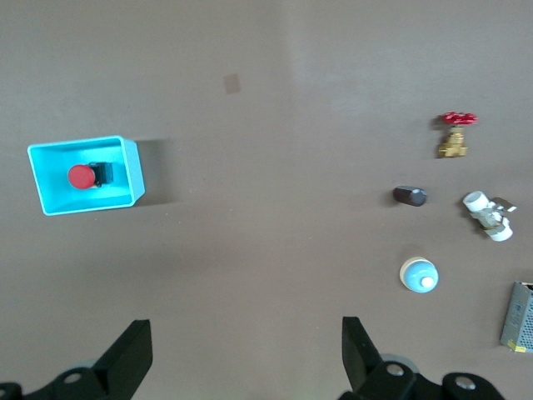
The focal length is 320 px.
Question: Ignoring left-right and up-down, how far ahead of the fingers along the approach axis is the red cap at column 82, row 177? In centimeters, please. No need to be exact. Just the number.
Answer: 32

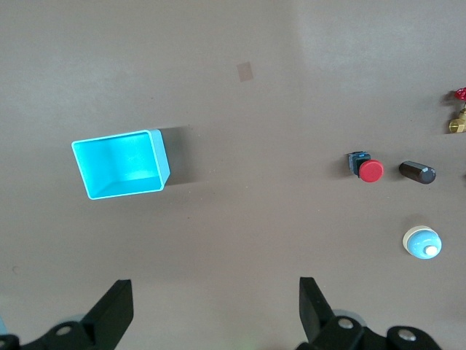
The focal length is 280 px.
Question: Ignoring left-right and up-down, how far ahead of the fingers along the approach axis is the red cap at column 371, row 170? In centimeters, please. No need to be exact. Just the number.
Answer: 30

